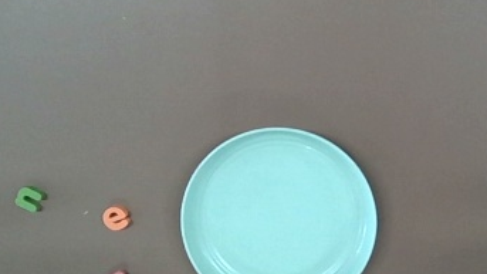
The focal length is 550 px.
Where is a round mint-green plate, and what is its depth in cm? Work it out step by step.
Location: (278, 219)
Endpoints: (181, 221), (376, 221)
Span in the image = 376 - 181 = 195 px
True span: about 19.9 cm
Depth = focal length * true span / span in the image = 550 * 19.9 / 195 = 56.1 cm
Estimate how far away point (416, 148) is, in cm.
56.2
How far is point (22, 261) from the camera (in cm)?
59.7
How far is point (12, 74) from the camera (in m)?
0.554
